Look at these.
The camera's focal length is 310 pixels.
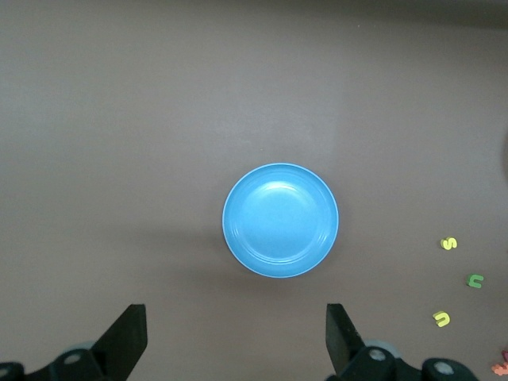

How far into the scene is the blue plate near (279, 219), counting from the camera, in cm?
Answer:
Estimated at 54.2 cm.
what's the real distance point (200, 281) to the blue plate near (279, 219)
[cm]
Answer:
About 18.1 cm apart.
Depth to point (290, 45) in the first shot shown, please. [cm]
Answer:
52.7 cm from the camera.
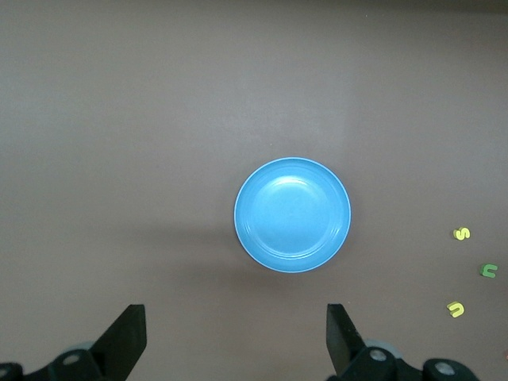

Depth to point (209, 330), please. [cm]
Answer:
I'd estimate 55.8 cm.
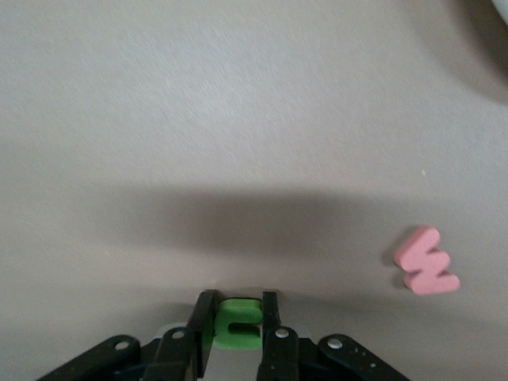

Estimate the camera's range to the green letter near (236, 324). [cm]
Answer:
15.4 cm.
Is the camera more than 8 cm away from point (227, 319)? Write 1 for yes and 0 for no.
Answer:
1
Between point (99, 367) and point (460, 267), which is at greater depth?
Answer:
Farther: point (460, 267)
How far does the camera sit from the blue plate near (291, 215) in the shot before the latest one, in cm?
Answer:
Somewhere near 53.9 cm.
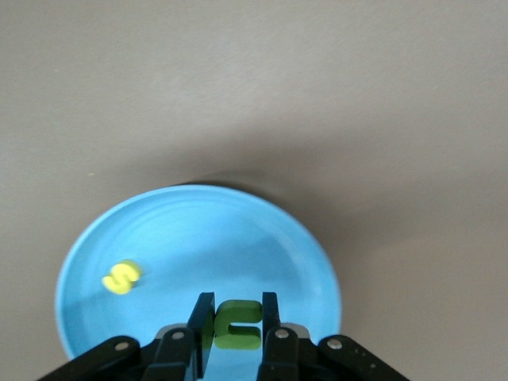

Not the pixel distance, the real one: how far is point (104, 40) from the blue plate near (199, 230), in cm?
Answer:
Looks like 13.8 cm.
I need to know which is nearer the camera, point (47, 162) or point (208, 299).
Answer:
The nearer one is point (208, 299).
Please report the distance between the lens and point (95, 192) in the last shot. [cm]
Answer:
Looks like 21.6 cm.
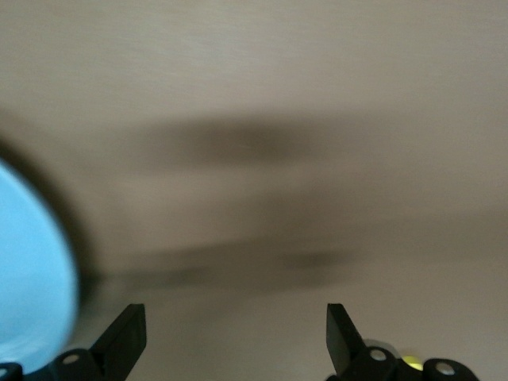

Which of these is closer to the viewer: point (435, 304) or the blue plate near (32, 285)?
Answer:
The blue plate near (32, 285) is nearer the lens.
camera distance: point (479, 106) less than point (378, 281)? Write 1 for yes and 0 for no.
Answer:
1
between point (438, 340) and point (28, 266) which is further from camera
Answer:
I think point (438, 340).
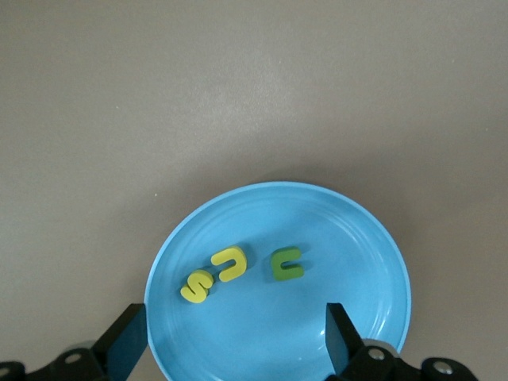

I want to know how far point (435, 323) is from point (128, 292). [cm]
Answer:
Around 25.6 cm, point to point.
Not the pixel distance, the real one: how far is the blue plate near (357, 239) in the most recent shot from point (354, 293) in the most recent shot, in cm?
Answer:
roughly 4.6 cm
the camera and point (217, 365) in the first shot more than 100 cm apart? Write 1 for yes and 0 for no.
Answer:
0
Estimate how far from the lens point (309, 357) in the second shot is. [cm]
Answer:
Its depth is about 56.6 cm.
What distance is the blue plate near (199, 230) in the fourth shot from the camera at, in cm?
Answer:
Around 21.8 cm.
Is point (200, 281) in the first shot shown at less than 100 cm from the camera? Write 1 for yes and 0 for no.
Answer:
1
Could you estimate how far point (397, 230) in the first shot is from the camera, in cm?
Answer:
Point (397, 230) in the first shot sits about 55.3 cm away.
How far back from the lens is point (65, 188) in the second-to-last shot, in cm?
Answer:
Roughly 18.8 cm from the viewpoint.
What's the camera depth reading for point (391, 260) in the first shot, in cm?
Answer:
Looks like 55.7 cm.
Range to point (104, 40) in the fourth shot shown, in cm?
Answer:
About 19.3 cm from the camera.
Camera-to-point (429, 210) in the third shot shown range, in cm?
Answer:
I'd estimate 15.8 cm.
